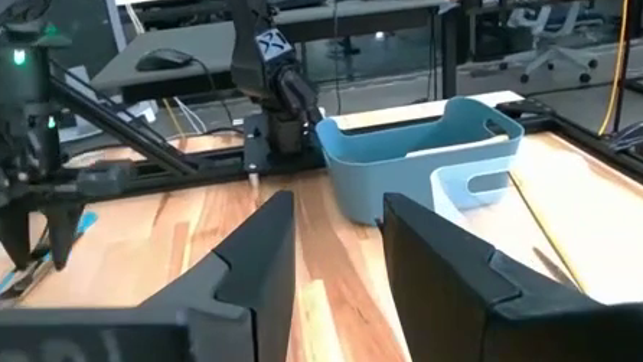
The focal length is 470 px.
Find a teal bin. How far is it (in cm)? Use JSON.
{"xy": [427, 159], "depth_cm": 45.1}
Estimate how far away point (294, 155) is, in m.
0.629
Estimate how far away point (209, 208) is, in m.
0.563
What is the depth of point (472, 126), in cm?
56.9
